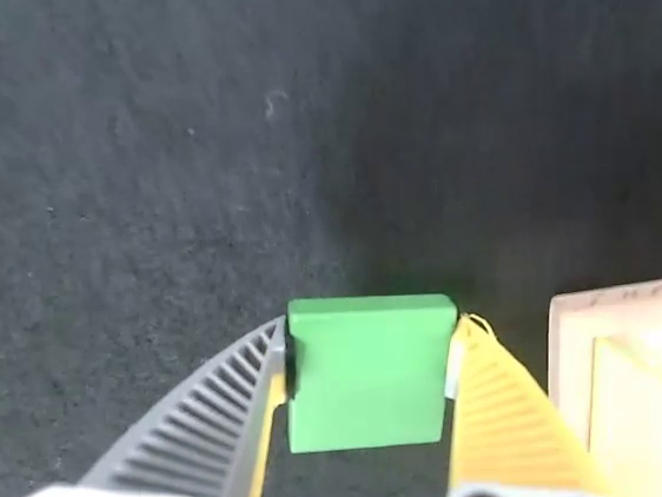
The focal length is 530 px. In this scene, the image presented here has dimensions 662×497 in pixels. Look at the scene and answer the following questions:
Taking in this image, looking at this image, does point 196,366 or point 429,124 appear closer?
point 429,124

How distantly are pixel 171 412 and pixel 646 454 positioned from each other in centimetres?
14.9

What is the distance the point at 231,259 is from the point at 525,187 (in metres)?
0.076

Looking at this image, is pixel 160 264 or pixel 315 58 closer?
pixel 315 58

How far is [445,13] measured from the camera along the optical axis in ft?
0.372

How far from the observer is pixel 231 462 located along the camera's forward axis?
3.31 inches

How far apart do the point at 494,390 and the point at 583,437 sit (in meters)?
0.082

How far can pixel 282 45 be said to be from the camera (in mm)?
118

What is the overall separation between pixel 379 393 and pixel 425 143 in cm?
6.1

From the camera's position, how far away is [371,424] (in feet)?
0.433

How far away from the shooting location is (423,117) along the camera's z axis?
0.123 m

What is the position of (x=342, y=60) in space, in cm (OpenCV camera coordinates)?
(0.2, -4.1, 11.9)

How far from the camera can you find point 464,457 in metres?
0.085

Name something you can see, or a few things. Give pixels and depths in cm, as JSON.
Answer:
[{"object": "green square", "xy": [370, 373], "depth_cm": 12.6}]

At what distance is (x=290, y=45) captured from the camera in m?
0.118

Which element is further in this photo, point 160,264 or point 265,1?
point 160,264

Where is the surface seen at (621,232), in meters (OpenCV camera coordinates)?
(0.073, -0.004, 0.135)

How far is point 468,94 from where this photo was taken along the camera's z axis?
0.396 ft
